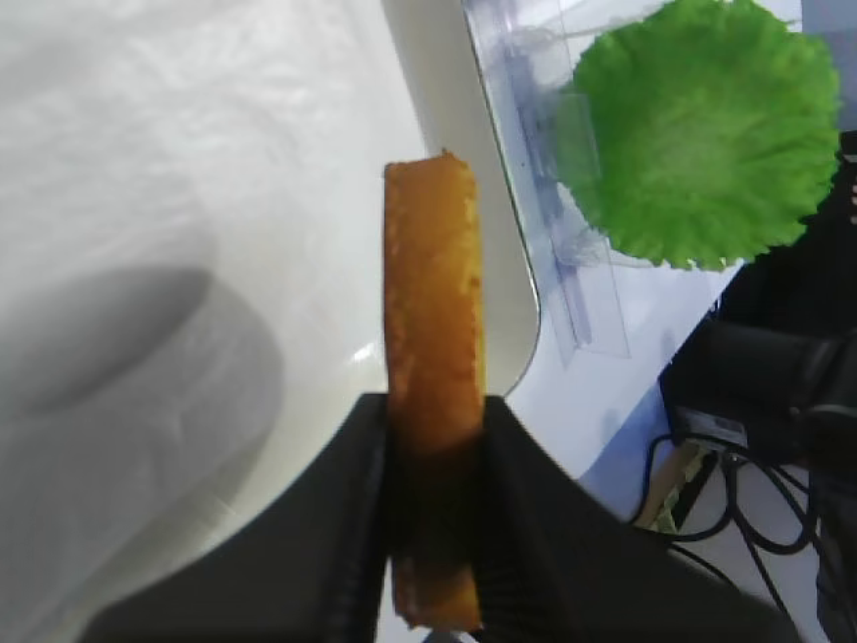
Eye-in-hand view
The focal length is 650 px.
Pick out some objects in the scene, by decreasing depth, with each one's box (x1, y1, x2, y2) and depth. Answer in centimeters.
clear plastic holder: [463, 0, 636, 362], 29.3 cm
green leaf-shaped object: [554, 0, 840, 269], 27.7 cm
white plastic tray: [0, 0, 538, 643], 19.4 cm

